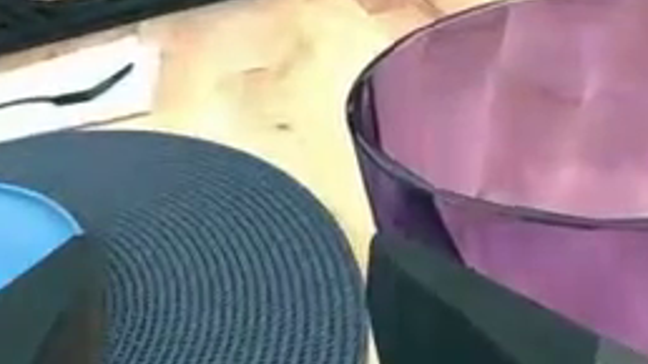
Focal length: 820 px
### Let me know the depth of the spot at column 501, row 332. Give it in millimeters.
81 mm.

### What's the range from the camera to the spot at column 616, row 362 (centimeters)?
7.7 cm.

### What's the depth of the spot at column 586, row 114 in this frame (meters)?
0.191 m.

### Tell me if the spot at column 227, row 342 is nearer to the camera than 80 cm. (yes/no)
Yes.

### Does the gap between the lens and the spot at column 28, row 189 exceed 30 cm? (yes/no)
Yes.

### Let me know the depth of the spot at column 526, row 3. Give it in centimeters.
18.4 cm.

